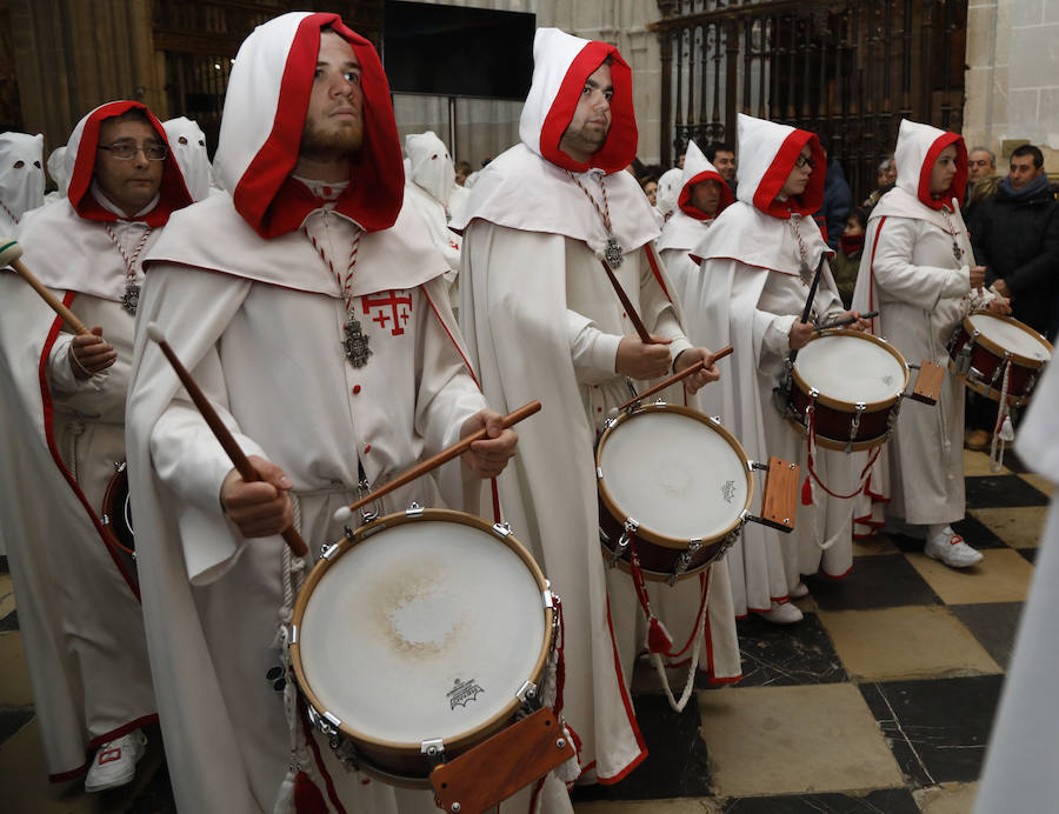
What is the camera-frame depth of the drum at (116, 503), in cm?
302.9
